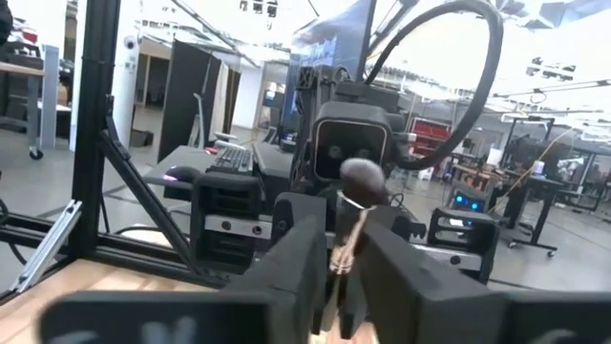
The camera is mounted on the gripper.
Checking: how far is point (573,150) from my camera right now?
3.87 m
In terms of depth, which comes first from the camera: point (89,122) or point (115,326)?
Point (115,326)
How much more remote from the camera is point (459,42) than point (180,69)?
1.12 m
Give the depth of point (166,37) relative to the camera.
4.41 m
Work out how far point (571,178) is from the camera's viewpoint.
3.91 m
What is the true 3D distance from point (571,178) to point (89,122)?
5.07 m
